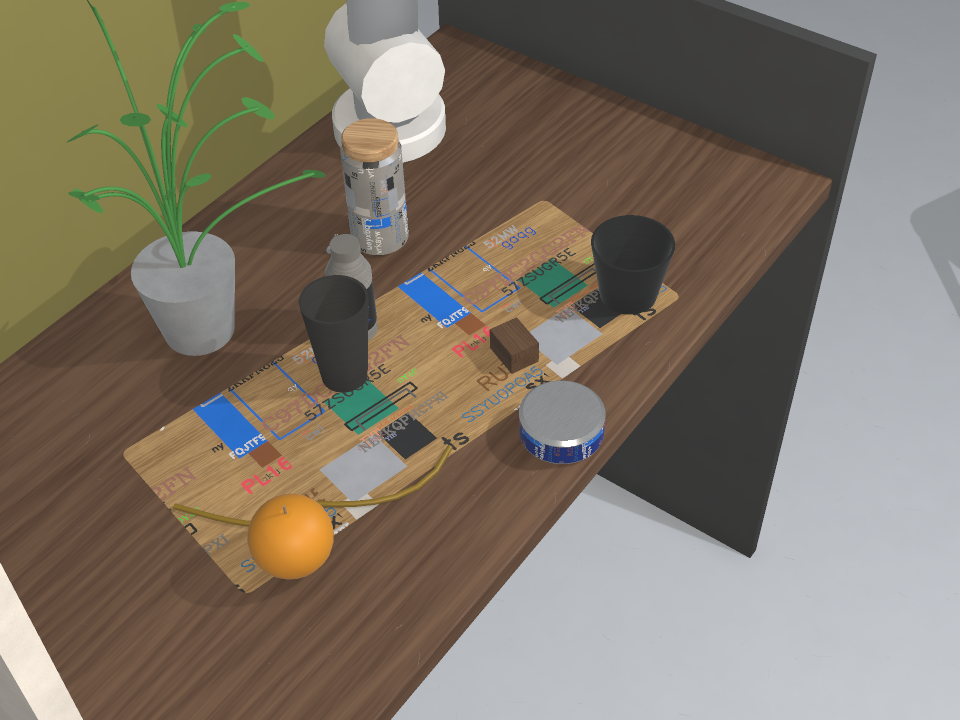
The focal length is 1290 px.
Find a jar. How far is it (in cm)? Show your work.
Pixel: (374, 185)
Edge pixels: (367, 119), (384, 254)
Size in pixels = √((384 - 367)² + (254 - 119)²) = 136 px
Actual size ≈ 15.5 cm
Depth = focal length · actual size / size in pixels = 1290 · 15.5 / 136 = 147.0 cm
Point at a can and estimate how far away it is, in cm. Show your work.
Pixel: (561, 422)
Edge pixels: (519, 422), (604, 422)
Size in pixels = 604 - 519 = 85 px
Actual size ≈ 8.2 cm
Depth = focal length · actual size / size in pixels = 1290 · 8.2 / 85 = 124.4 cm
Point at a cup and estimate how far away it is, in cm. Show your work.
Pixel: (339, 338)
Edge pixels: (334, 275), (334, 390)
Size in pixels = 390 - 275 = 115 px
Actual size ≈ 12.0 cm
Depth = focal length · actual size / size in pixels = 1290 · 12.0 / 115 = 134.6 cm
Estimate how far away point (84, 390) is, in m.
1.339
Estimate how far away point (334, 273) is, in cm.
131.0
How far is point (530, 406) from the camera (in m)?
1.266
